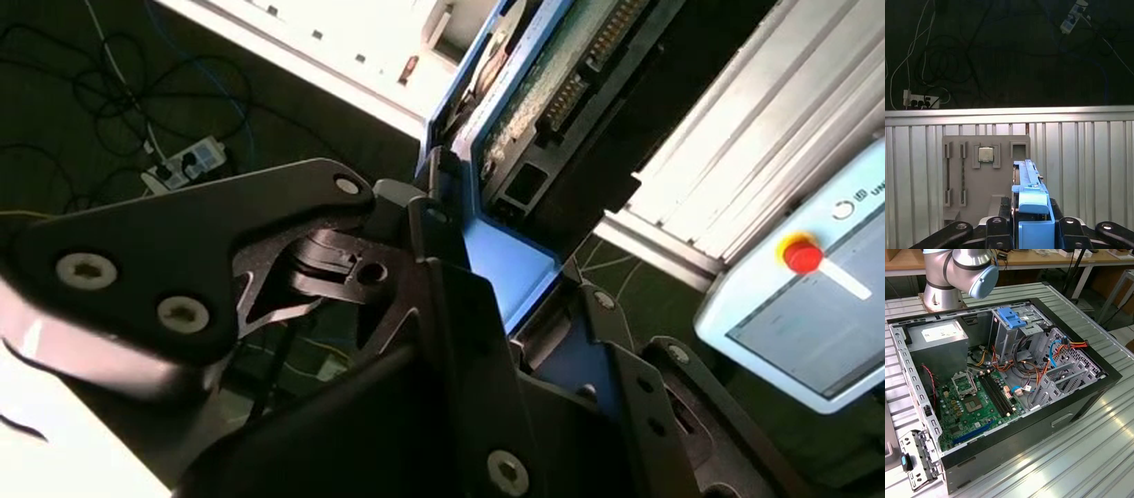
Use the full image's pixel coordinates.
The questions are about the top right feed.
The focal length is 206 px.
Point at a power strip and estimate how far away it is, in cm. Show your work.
Location: (921, 100)
Endpoints: (903, 99), (939, 99)
Apparent size = 939 − 903 = 36 px
Actual size ≈ 21.6 cm
Depth = focal length × actual size ÷ apparent size = 206 × 21.6 ÷ 36 = 123.6 cm
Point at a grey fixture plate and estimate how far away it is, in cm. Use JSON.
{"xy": [957, 177], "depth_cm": 47.7}
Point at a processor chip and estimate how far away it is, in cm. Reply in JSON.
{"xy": [986, 153], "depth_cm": 47.1}
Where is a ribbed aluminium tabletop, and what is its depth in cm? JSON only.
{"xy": [1100, 171], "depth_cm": 50.2}
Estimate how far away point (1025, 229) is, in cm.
11.4
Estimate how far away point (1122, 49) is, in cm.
135.1
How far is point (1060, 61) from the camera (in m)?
1.339
